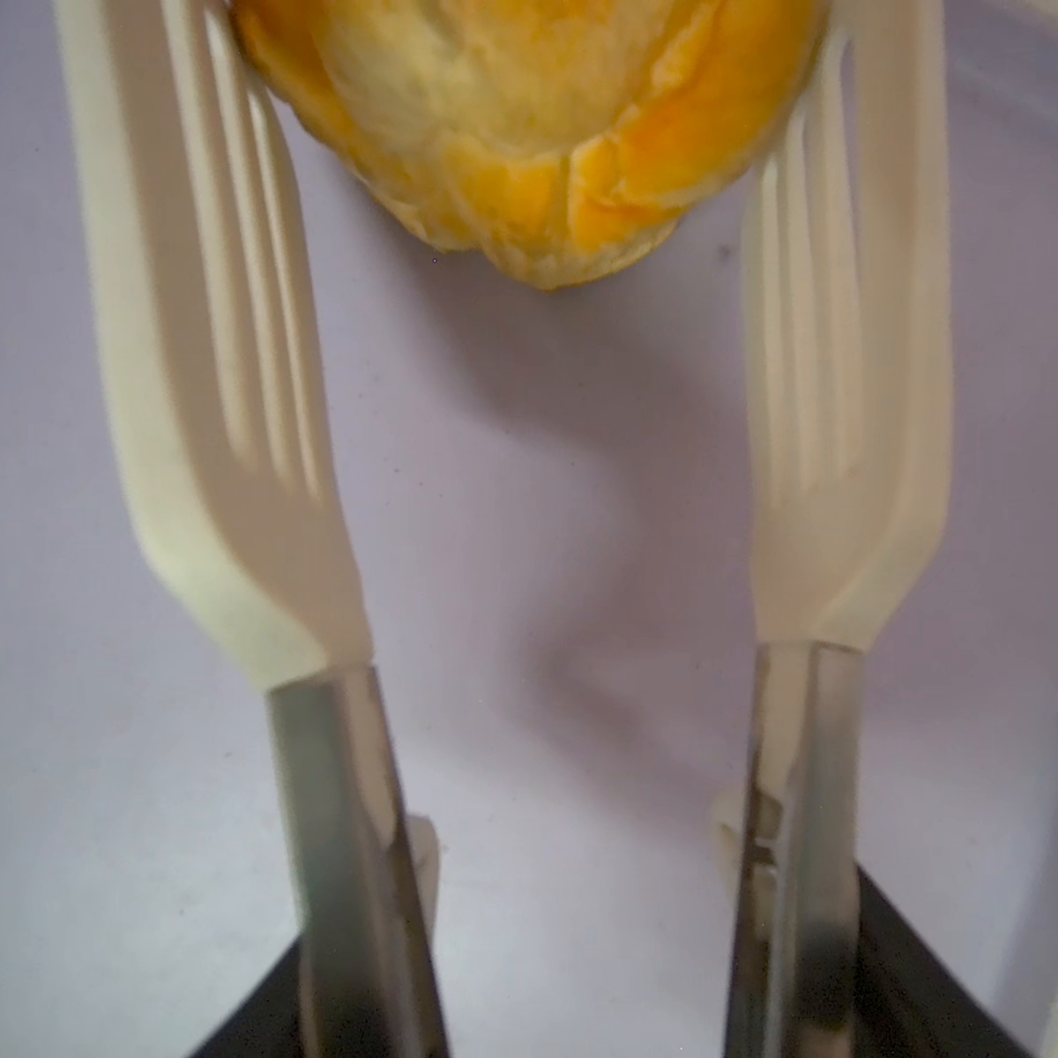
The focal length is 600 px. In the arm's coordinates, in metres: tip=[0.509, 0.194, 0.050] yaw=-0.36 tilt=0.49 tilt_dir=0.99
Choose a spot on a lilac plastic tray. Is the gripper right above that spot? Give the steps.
Lilac plastic tray: at (11, 861)
Spot straight below the gripper: (573, 778)
Offset right in the picture ~ -0.106 m
Offset up in the picture ~ -0.010 m
Picture right, in the arm's axes = (cos(yaw), sin(yaw)) = (cos(-0.36), sin(-0.36)) = (0.936, -0.352)
Picture up, in the arm's axes = (-sin(yaw), cos(yaw)) = (0.352, 0.936)
Move = offset right * picture right + offset up * picture up = -0.106 * (0.936, -0.352) + (-0.010) * (0.352, 0.936) = (-0.103, 0.028) m
Goal = tip + move = (0.509, 0.194) + (-0.103, 0.028) = (0.406, 0.222) m
Distance to move = sqrt((-0.103)**2 + 0.028**2) = 0.107 m
Lined up (within 0.02 m)? 0.107 >= 0.02, so no
